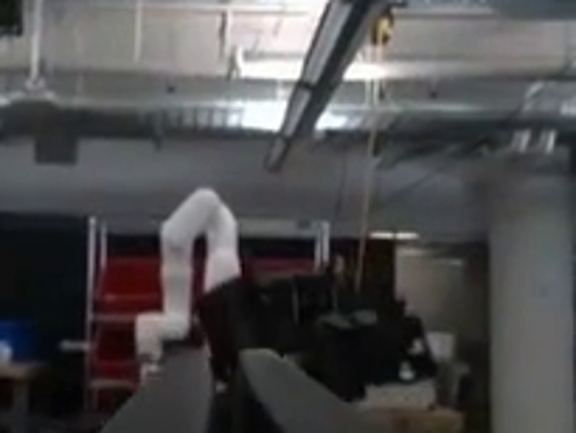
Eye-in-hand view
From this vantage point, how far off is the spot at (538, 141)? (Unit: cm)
Its depth is about 520.9 cm.
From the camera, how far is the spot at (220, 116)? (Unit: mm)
Close to 4687 mm.
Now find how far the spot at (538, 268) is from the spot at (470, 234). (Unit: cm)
Around 39.6 cm, point to point.
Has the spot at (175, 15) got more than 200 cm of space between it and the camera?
yes
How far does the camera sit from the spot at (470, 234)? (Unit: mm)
Somewhere near 5061 mm.
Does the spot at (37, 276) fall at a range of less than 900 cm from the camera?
yes
